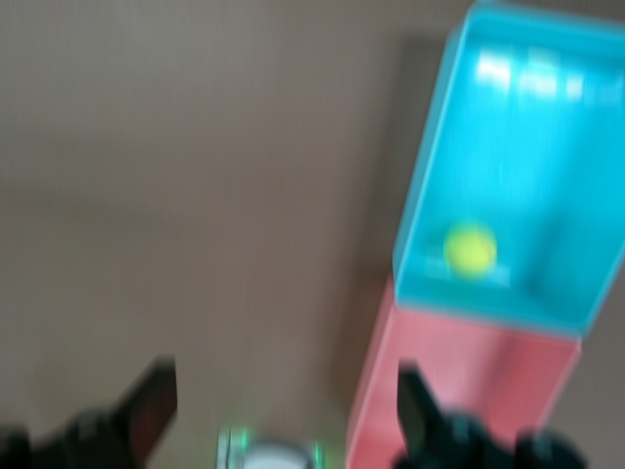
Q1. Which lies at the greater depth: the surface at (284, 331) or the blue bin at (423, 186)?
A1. surface at (284, 331)

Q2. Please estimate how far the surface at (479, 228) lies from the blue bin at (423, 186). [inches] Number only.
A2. 5.4

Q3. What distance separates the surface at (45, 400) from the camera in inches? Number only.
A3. 26.5

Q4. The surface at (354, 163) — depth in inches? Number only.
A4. 19.9

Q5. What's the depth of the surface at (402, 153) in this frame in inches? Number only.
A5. 19.6

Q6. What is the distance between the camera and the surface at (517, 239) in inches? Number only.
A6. 20.8

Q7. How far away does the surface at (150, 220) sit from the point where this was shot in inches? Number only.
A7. 21.6

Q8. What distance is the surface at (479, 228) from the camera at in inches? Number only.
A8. 19.5

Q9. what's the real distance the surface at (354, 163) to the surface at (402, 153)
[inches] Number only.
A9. 2.5

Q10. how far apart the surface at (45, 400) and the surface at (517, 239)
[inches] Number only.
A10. 32.8

